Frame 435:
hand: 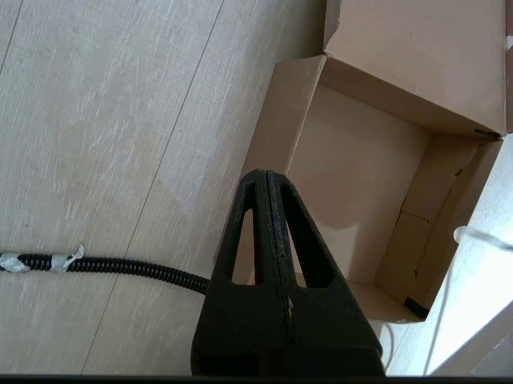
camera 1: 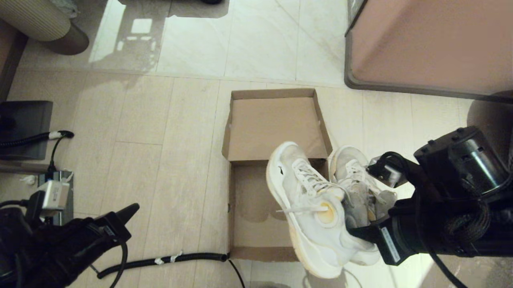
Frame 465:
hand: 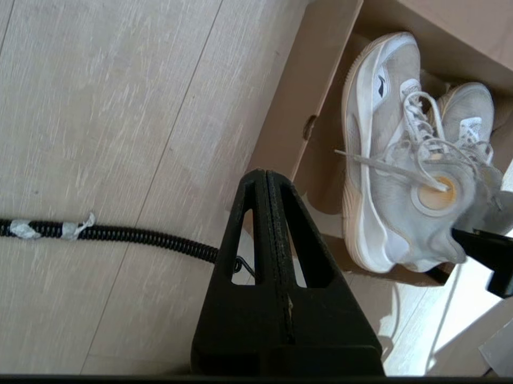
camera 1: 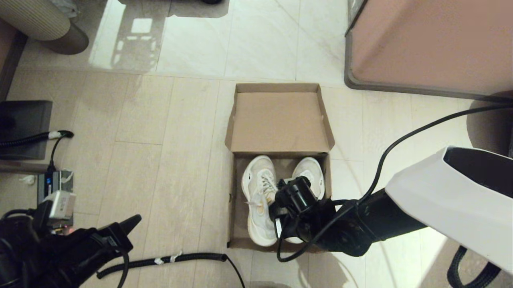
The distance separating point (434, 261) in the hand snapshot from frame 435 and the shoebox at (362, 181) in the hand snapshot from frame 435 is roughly 6.5 inches.
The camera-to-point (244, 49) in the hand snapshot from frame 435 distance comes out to 18.6 inches.
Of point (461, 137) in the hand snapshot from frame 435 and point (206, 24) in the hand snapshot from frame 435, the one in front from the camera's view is point (206, 24) in the hand snapshot from frame 435.
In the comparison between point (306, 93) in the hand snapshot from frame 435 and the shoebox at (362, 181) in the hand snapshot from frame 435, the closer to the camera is point (306, 93) in the hand snapshot from frame 435.
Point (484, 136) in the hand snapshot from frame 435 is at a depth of 21.1 inches.
